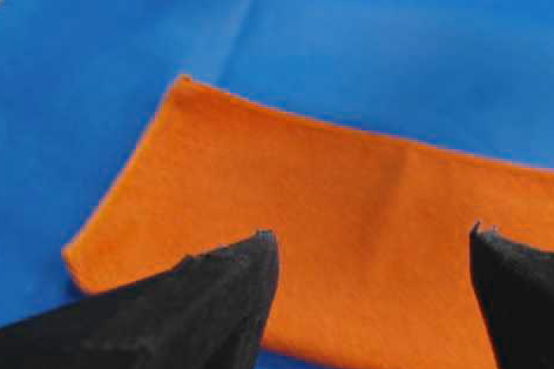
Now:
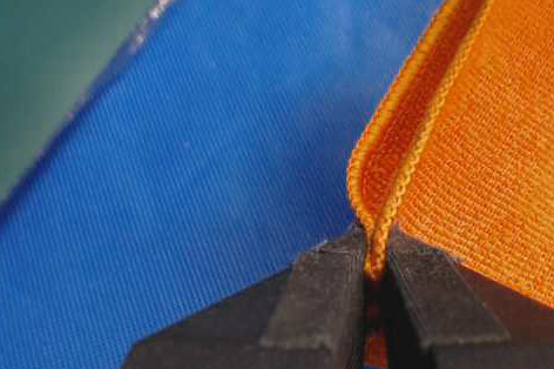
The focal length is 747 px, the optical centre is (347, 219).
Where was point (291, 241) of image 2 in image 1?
out of view
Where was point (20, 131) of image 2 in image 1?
out of view
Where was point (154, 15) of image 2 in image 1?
out of view
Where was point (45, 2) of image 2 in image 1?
out of view
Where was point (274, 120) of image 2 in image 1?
out of view
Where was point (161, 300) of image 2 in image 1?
out of view
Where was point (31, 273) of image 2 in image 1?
out of view
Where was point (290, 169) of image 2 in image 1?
out of view
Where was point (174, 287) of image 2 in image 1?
out of view
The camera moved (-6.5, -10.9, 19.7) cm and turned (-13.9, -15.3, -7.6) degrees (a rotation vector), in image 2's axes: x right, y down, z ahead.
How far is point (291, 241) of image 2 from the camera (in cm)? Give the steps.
Same point in image 1: out of view, so can't triangulate
Estimated depth: about 20.4 cm
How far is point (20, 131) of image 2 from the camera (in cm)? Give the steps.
Same point in image 1: out of view, so can't triangulate
Estimated depth: about 22.5 cm
